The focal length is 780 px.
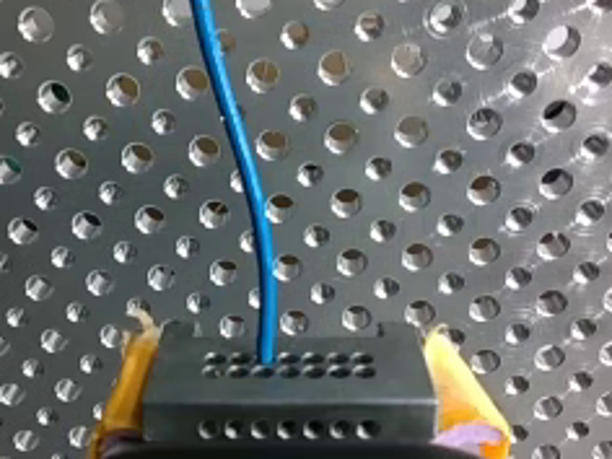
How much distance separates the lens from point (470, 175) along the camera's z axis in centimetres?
23.1

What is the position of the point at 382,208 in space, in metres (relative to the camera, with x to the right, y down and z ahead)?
(0.023, -0.006, 0.236)

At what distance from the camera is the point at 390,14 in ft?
0.696

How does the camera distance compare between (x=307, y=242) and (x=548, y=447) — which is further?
(x=548, y=447)

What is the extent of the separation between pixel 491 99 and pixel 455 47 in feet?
0.060

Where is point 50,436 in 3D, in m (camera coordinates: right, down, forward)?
(-0.091, 0.074, 0.274)

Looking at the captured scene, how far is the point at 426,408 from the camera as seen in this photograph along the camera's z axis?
10.0cm

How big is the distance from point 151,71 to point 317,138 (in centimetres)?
5.1

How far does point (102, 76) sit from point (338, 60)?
66 millimetres

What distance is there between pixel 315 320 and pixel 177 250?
0.050m

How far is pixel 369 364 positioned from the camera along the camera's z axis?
10.7 centimetres

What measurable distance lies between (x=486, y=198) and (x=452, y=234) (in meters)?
0.015

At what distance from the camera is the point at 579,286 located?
9.66 inches

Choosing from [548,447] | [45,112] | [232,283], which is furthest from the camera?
[548,447]

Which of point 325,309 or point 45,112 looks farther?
point 325,309

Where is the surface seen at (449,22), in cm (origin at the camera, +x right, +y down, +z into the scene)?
(3.8, -5.6, 21.3)

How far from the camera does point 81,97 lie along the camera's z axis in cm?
22.2

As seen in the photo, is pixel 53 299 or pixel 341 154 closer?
pixel 341 154

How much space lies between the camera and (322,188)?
233 millimetres

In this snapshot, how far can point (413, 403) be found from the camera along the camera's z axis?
9.9 cm

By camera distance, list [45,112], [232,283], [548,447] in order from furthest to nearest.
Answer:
[548,447] → [232,283] → [45,112]

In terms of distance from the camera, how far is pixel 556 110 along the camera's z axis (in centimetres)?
22.5

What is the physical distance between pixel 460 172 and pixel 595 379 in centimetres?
8.8
